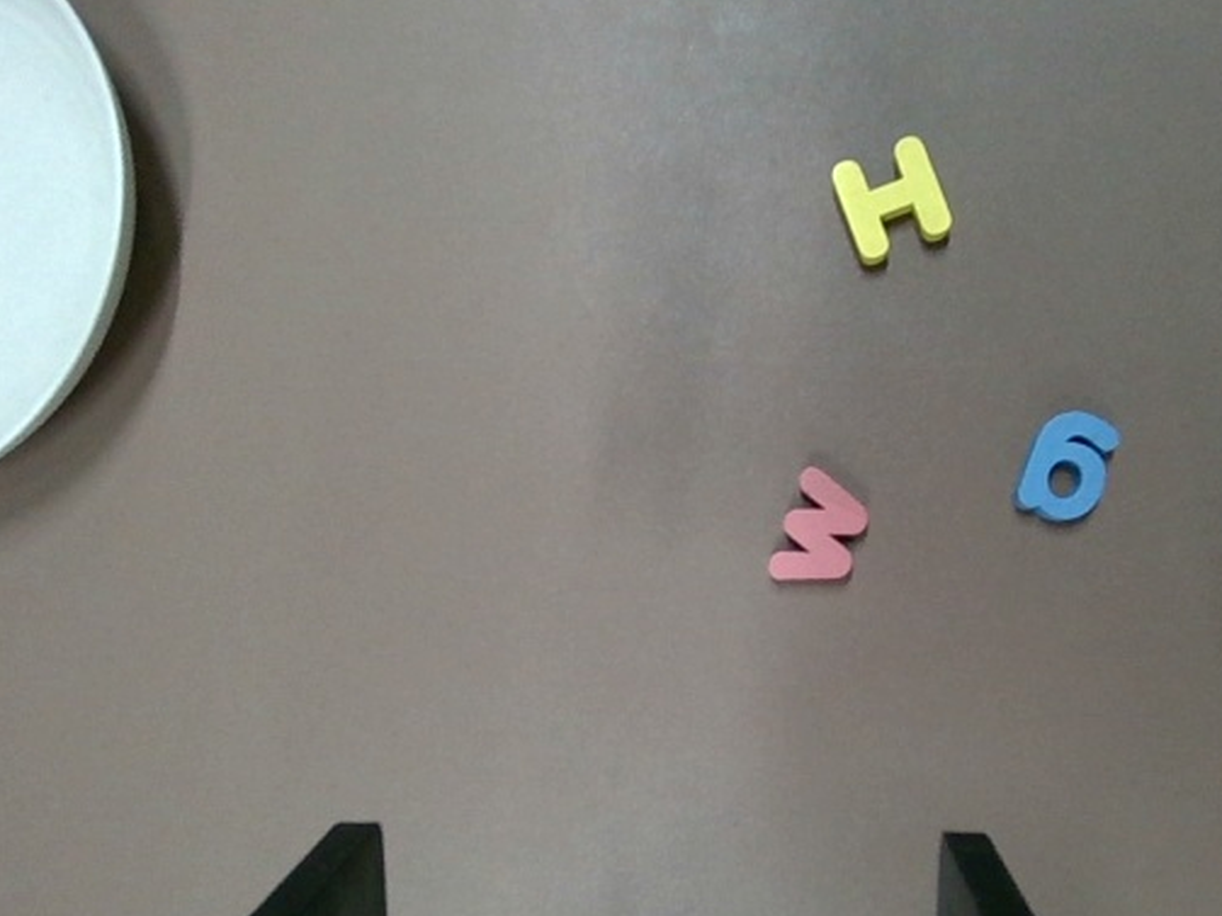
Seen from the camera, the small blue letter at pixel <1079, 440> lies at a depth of 0.29 m.
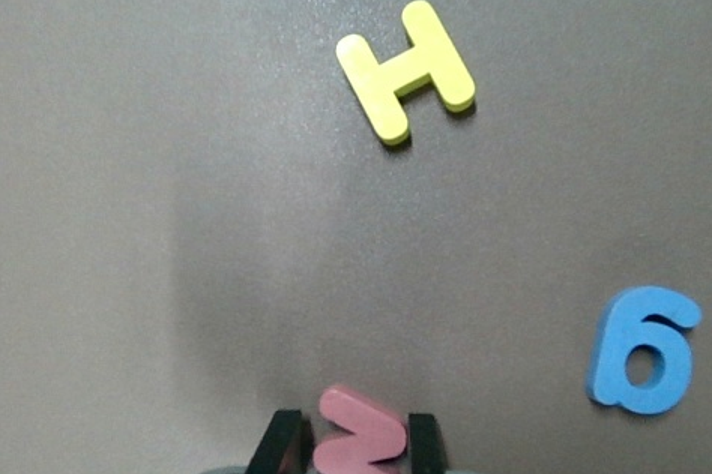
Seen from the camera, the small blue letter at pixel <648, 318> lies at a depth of 0.15 m.
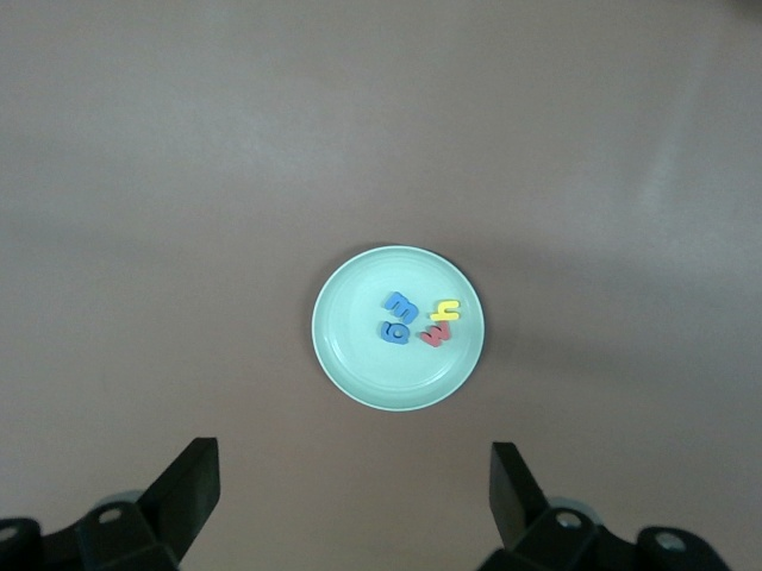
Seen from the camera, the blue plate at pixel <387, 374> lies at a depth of 0.57 m.
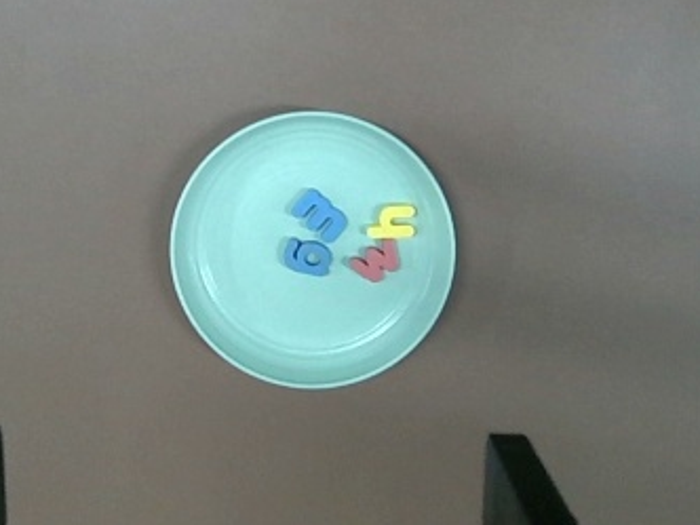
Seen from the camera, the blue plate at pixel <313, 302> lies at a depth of 0.60 m.
